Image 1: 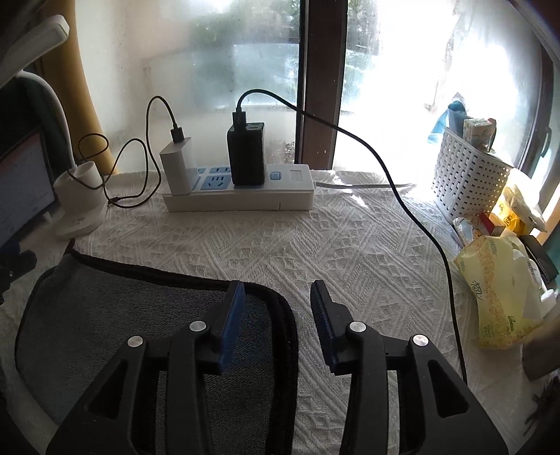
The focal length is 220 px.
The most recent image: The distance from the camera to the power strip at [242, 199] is 245 millimeters.
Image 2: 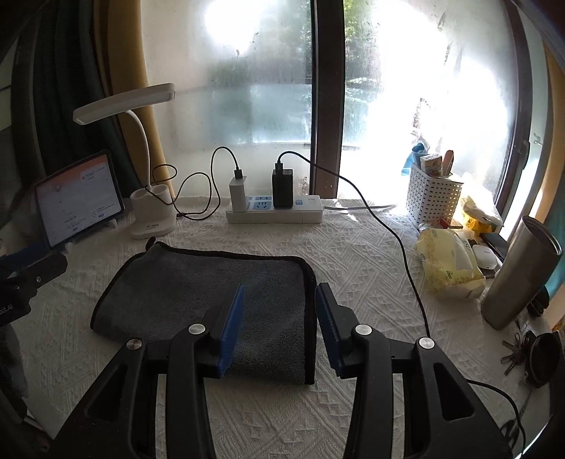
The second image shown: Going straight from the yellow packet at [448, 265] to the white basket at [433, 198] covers 165 millimeters.
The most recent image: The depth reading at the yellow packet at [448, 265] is 234 millimeters.
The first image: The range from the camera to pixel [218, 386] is 112 millimeters.
